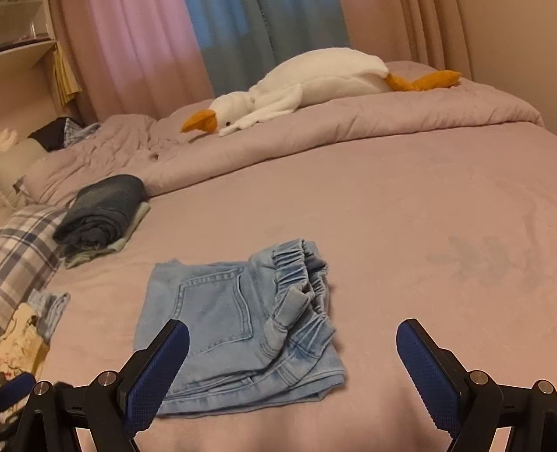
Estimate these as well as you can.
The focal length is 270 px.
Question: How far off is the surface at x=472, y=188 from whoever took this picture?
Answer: Approx. 365 mm.

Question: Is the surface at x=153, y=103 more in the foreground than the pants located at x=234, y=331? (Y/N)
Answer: N.

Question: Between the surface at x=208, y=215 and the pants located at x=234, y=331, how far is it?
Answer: Approx. 339 mm.

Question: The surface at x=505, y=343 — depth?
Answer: Approx. 172 mm.

